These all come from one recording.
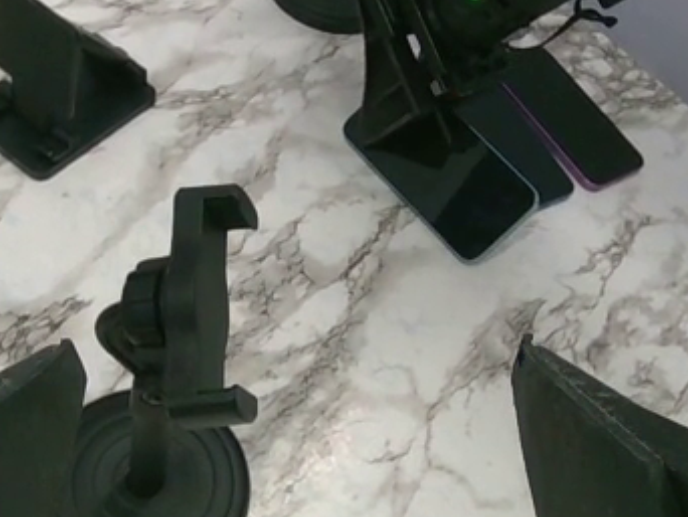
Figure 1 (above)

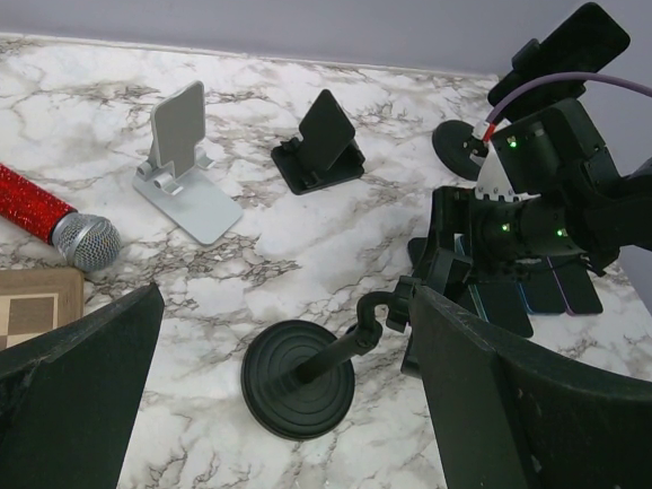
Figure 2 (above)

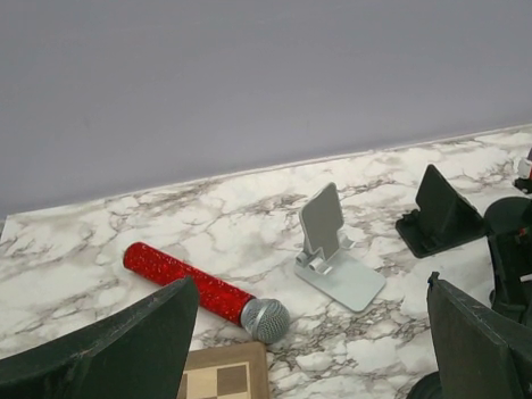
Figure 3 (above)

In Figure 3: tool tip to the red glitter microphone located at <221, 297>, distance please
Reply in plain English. The gap is 394 millimeters.
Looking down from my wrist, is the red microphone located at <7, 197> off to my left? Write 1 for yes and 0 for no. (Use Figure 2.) 1
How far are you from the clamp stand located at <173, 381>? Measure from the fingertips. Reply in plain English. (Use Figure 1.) 99 millimeters, roughly.
